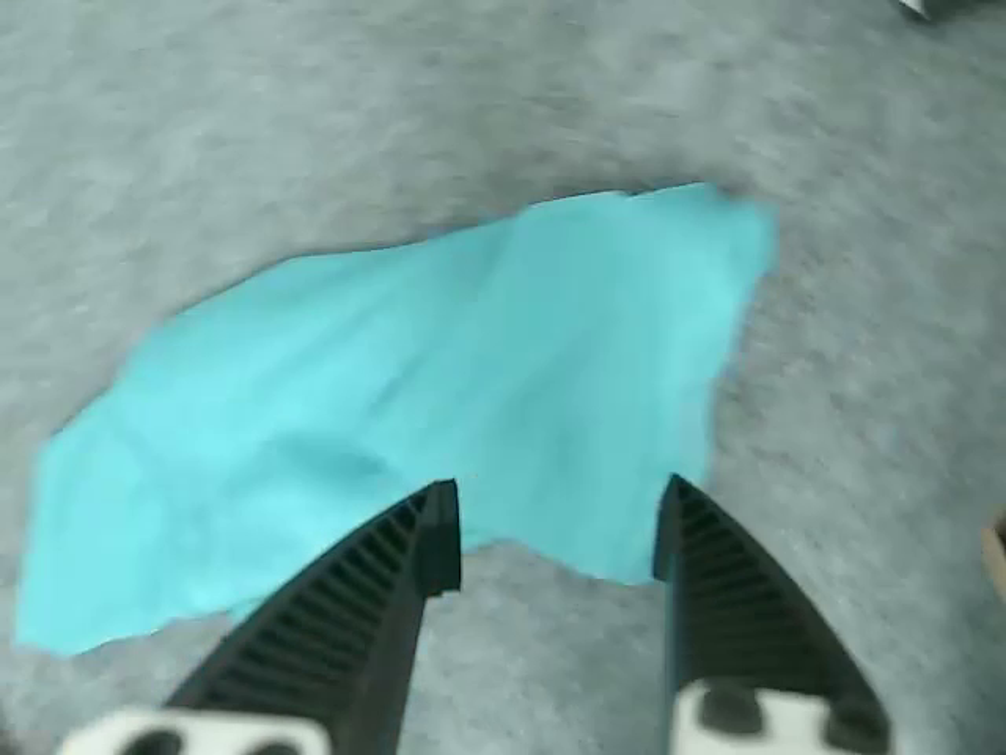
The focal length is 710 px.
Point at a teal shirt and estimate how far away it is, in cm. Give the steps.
Location: (426, 395)
Opposite edges: (40, 460), (717, 376)
Size in pixels = sqrt((717 - 40)^2 + (460 - 376)^2) = 682 px
Real size ≈ 28.6 cm
Distance from the camera = focal length * real size / size in pixels = 710 * 28.6 / 682 = 29.8 cm
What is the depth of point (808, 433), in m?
0.270
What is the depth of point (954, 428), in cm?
26.3
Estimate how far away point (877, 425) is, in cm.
26.7
